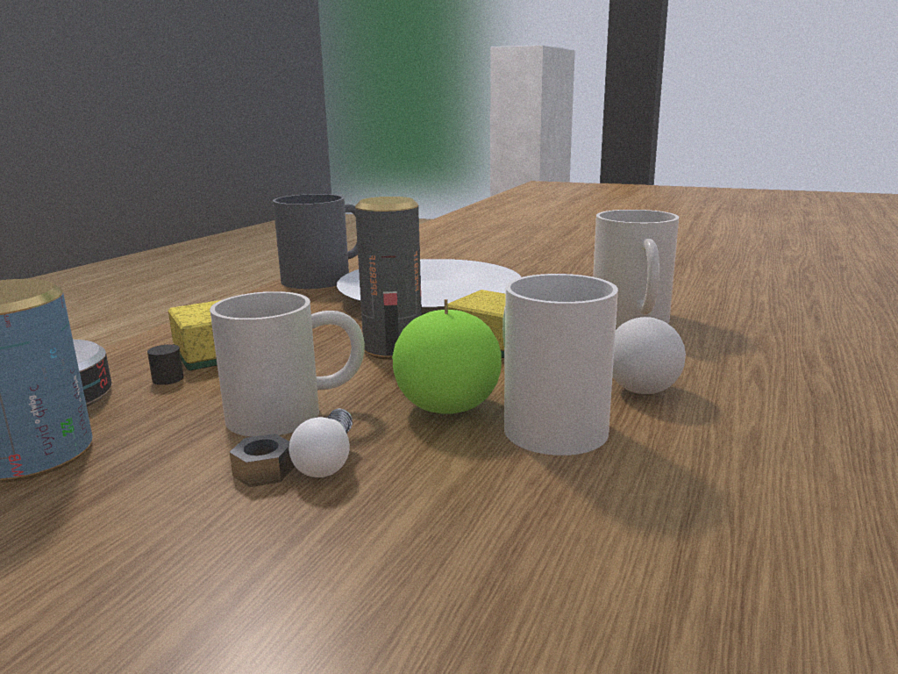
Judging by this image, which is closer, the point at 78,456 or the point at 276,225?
the point at 78,456

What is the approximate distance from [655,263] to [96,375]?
0.47 meters

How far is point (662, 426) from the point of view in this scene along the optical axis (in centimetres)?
48.5

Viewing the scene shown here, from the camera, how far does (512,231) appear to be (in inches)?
45.52

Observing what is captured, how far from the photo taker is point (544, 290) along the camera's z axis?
1.582 feet

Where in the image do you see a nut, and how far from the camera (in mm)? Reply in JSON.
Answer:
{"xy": [261, 465], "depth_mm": 416}

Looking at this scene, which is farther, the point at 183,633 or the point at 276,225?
the point at 276,225

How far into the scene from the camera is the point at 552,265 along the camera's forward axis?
36.58 inches

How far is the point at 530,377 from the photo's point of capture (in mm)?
439

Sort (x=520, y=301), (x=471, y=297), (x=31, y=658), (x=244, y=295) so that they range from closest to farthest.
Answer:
1. (x=31, y=658)
2. (x=520, y=301)
3. (x=244, y=295)
4. (x=471, y=297)

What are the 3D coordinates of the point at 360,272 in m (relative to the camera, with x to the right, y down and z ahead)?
(-0.075, -0.055, 0.598)

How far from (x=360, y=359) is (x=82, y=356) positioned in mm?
213

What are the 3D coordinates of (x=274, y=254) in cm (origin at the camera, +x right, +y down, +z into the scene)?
(-109.7, -51.7, 444.9)

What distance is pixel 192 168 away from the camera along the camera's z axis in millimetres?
4864

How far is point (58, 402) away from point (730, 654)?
0.39 m

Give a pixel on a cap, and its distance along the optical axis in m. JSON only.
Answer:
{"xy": [165, 364], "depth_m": 0.563}

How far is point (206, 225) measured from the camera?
5.05m

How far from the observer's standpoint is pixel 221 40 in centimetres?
492.3

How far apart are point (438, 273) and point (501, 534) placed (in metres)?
0.53
